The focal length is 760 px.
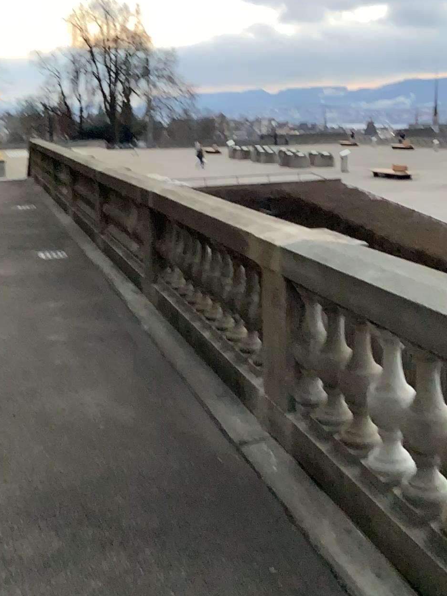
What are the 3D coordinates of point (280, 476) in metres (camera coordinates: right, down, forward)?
(0.27, 0.85, 3.71)

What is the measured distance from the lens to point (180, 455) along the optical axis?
13.0 feet

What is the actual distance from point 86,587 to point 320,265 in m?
1.57

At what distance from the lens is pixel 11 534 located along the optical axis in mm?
3250

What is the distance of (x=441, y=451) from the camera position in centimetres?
274

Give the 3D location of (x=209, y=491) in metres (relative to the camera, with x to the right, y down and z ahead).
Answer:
(-0.07, 0.88, 3.60)

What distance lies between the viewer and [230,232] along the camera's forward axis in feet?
14.7

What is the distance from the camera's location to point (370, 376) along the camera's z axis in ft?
10.6

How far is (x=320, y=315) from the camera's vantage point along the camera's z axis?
12.1 feet

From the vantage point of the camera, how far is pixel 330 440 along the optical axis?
356 centimetres

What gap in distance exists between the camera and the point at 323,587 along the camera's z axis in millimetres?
2876

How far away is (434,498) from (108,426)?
2.07 m

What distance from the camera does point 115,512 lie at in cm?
341

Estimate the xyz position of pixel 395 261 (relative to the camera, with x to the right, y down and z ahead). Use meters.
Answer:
(0.72, -0.15, 3.16)
